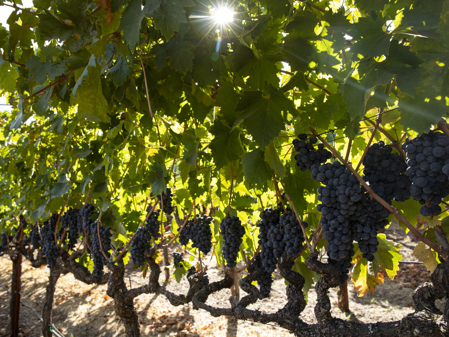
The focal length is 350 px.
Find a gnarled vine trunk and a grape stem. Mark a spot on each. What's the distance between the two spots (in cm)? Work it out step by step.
Gnarled vine trunk: at (15, 293), depth: about 272.4 cm
Grape stem: at (379, 199), depth: about 54.7 cm
Gap across the image: about 193.2 cm
Depth gap = 272.4 - 54.7 = 217.7 cm
Total distance = sqrt(gap across the image^2 + depth gap^2) = sqrt(193.2^2 + 217.7^2) = 291.1 cm
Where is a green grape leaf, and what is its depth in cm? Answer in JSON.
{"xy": [263, 115], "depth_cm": 61.5}
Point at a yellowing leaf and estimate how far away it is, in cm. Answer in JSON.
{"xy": [365, 277], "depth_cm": 77.9}
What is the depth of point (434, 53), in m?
0.500
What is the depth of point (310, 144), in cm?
64.0
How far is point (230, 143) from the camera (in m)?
0.720
